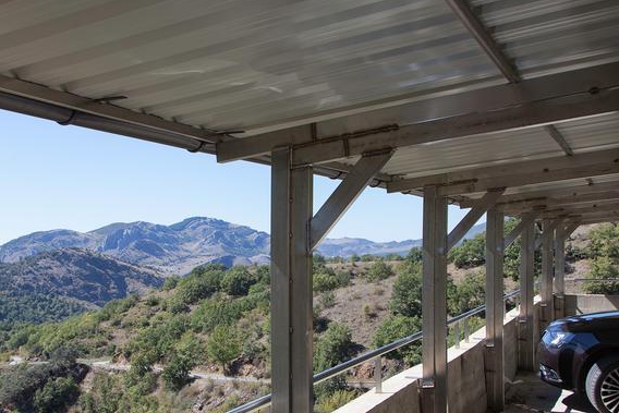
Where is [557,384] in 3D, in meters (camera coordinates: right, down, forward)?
(2.87, 2.07, 7.34)

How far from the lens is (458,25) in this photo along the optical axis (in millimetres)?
2403

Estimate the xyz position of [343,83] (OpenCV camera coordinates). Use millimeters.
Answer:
(154, -560, 2980)

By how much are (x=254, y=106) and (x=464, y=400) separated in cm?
509

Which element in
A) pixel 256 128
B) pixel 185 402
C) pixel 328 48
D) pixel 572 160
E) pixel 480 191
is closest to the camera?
pixel 328 48

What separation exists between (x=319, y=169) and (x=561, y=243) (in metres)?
11.3

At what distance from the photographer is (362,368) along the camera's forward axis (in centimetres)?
2967

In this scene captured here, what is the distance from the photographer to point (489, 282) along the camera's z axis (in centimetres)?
843

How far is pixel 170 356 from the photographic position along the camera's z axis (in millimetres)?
40705

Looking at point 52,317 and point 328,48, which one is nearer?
point 328,48

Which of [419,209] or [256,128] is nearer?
[256,128]

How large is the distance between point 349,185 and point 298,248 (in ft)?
1.54

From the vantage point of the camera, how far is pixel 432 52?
8.81 feet

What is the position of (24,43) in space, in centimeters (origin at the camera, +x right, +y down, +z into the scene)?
(-98, -56, 219)

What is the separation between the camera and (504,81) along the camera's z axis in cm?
313

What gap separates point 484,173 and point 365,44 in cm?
376

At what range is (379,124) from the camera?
348 centimetres

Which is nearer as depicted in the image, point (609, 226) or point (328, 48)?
point (328, 48)

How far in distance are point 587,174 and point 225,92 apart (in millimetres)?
4125

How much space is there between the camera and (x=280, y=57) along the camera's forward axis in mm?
2556

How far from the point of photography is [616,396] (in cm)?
683

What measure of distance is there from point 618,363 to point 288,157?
4.97 metres

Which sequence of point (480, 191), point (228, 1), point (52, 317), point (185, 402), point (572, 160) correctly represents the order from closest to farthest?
point (228, 1) < point (572, 160) < point (480, 191) < point (185, 402) < point (52, 317)
